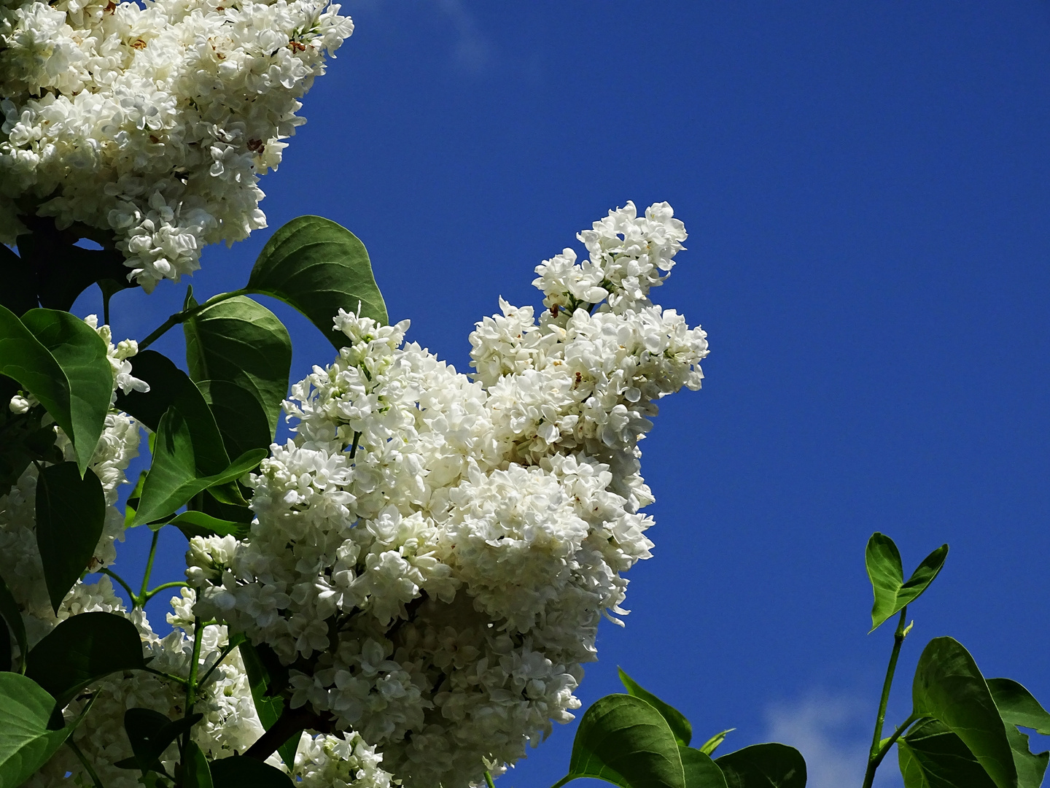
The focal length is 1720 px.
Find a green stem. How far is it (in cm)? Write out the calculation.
Pixel: (187, 317)
Edge pixels: (138, 343), (246, 290)
Size in pixels = √((246 − 138)² + (343 − 290)²) = 120 px
True size ≈ 6.3 cm
Distance = focal length × true size ÷ size in pixels = 1720 × 6.3 ÷ 120 = 90.3 cm
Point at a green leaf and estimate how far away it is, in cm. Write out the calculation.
Pixel: (76, 374)
Edge pixels: (57, 311), (93, 454)
Size in pixels = √((93 − 57)² + (454 − 311)²) = 147 px
True size ≈ 6.3 cm
Distance = focal length × true size ÷ size in pixels = 1720 × 6.3 ÷ 147 = 73.7 cm
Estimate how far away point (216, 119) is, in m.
0.852
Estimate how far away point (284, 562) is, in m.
0.705
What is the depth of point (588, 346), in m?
0.720
